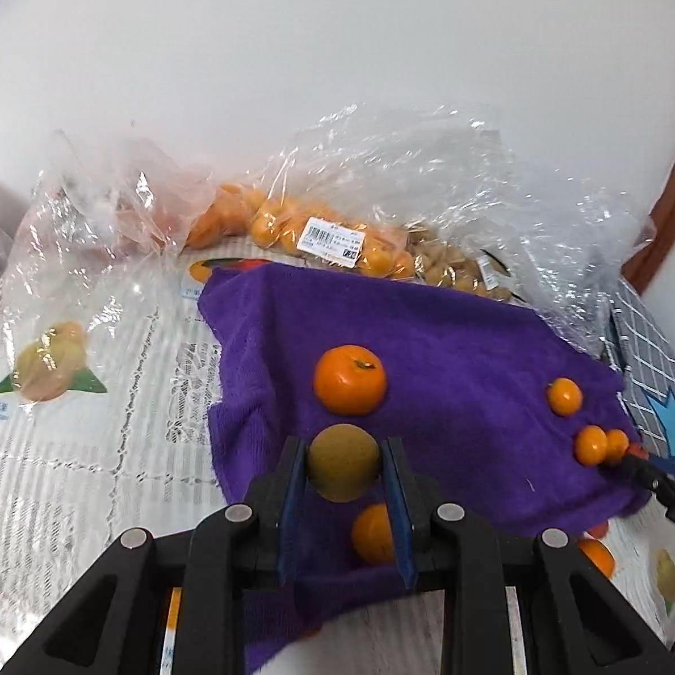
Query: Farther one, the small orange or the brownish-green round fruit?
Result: the small orange
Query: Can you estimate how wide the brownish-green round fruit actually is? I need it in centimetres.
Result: roughly 2.6 centimetres
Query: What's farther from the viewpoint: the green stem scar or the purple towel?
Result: the purple towel
